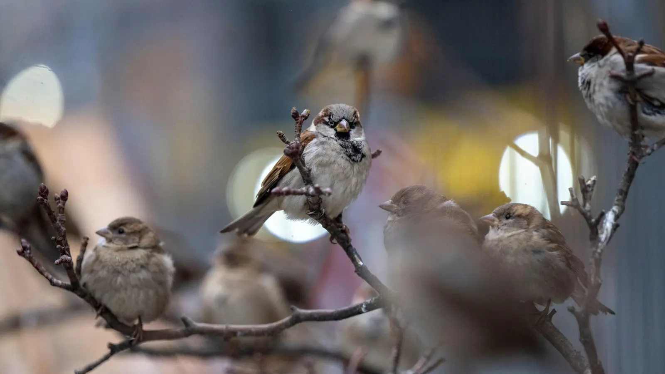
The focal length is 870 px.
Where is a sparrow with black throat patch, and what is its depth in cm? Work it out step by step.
Pixel: (326, 168)
Opposite edges: (239, 234), (362, 129)
Apparent size = sqrt((362 - 239)^2 + (234 - 129)^2) = 162 px
True size: about 11.8 cm
Depth = focal length * true size / apparent size = 870 * 11.8 / 162 = 63.4 cm
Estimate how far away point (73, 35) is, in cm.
85.4
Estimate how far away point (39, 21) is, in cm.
83.2
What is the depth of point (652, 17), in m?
0.604
